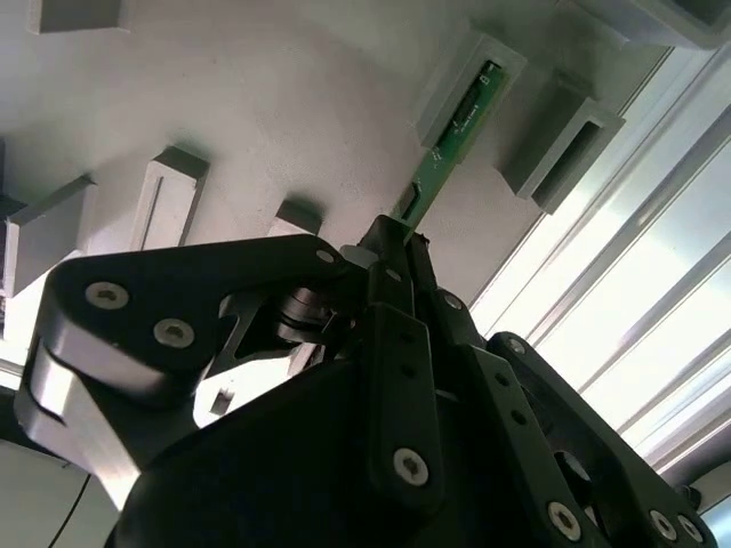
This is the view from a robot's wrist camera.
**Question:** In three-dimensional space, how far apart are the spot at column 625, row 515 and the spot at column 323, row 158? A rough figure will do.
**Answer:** 5 in

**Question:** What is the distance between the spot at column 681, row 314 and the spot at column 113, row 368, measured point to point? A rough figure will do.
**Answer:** 9 in

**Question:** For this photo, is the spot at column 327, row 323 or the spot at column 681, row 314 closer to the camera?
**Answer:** the spot at column 327, row 323

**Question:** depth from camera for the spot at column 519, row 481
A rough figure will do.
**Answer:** 3 in

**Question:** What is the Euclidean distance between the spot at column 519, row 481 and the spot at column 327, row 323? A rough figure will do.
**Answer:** 2 in

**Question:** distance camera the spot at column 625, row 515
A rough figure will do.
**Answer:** 3 in

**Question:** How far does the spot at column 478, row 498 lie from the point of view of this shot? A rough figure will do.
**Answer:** 3 in

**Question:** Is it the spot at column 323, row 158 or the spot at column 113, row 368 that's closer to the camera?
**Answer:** the spot at column 113, row 368

